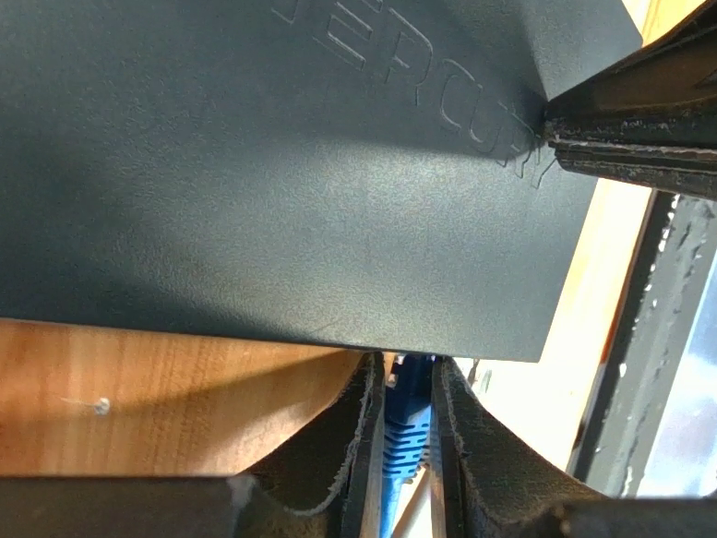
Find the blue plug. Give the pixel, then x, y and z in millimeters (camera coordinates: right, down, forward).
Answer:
[407, 440], at (12, 40, 139)

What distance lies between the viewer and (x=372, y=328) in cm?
11.7

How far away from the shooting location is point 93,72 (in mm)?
68

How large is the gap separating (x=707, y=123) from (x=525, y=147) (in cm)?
4.3

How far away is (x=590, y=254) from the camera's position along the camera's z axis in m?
0.246

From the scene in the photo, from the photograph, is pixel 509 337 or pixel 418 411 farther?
pixel 509 337

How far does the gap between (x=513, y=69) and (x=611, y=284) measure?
18.0cm

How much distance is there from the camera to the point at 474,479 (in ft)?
0.242

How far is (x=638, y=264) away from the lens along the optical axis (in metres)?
0.314

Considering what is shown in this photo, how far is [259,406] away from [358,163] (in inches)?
2.38

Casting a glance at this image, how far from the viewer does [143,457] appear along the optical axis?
0.371 feet

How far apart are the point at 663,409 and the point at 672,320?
0.079 m

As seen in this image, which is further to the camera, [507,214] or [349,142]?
[507,214]

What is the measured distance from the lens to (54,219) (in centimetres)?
7.1

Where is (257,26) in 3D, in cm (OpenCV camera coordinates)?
(-1.3, -3.2, 8.1)

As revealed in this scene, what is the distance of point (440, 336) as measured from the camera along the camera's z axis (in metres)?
0.135

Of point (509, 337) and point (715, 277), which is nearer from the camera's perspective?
point (509, 337)

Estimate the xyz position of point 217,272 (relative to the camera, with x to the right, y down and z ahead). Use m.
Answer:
(-0.020, 0.001, 0.087)
